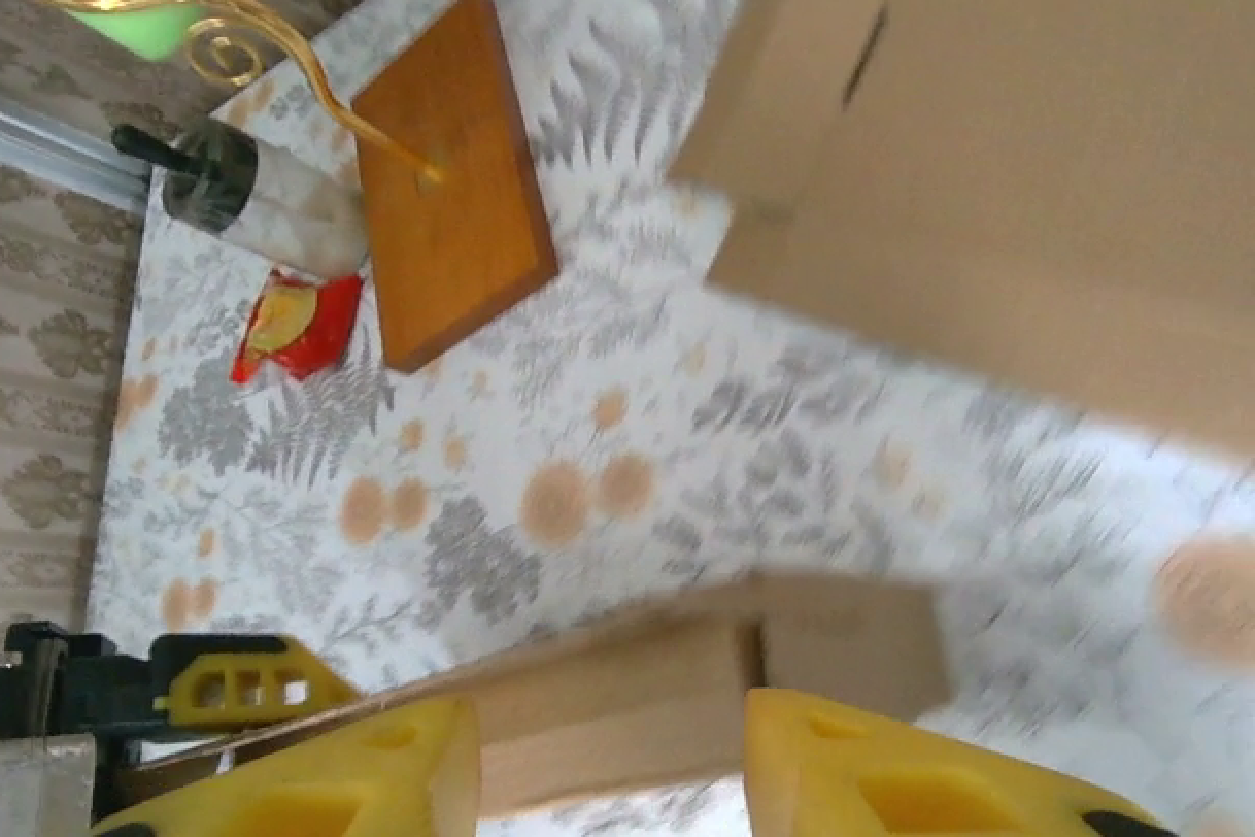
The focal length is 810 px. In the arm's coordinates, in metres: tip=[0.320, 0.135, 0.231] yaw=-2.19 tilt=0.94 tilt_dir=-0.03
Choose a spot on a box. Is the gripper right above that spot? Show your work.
Box: pixel (699, 695)
Going straight down, the gripper lands at: (1013, 681)
Offset right in the picture ≈ -0.034 m
Offset up in the picture ≈ 0.001 m
Picture right, in the arm's axes = (cos(yaw), sin(yaw)) = (cos(-2.19), sin(-2.19)) = (-0.580, -0.814)
Picture up, in the arm's axes = (-sin(yaw), cos(yaw)) = (0.814, -0.580)
Move = offset right * picture right + offset up * picture up = -0.034 * (-0.580, -0.814) + 0.001 * (0.814, -0.580) = (0.021, 0.027) m
Goal = tip + move = (0.320, 0.135) + (0.021, 0.027) = (0.341, 0.162) m
Length of the move = sqrt(0.021^2 + 0.027^2) = 0.034 m
Lined up (within 0.02 m)? 0.034 >= 0.02, so no
